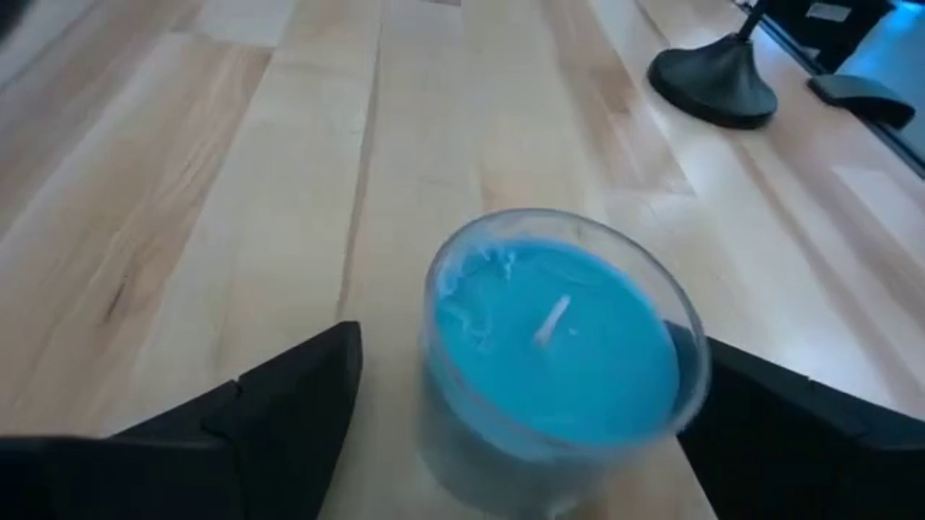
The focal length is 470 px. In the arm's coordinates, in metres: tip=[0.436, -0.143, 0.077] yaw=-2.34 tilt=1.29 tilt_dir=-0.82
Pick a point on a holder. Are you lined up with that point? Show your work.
Holder: pixel (557, 354)
Spot straight below the gripper: (508, 346)
Offset right in the image ≈ 0.003 m
Offset up in the image ≈ -0.020 m
Image right, in the arm's axes = (cos(yaw), sin(yaw)) = (cos(-2.34), sin(-2.34)) = (-0.696, -0.718)
Image up, in the arm's axes = (-sin(yaw), cos(yaw)) = (0.718, -0.696)
Move = offset right × image right + offset up × image up = 0.003 × (-0.696, -0.718) + (-0.020) × (0.718, -0.696) = (-0.016, 0.012) m
Goal = tip + move = (0.436, -0.143) + (-0.016, 0.012) = (0.420, -0.131) m
Distance to move = √((-0.016)² + 0.012²) = 0.02000 m
Lined up (within 0.02 m)? 0.02000 ≥ 0.02, so no
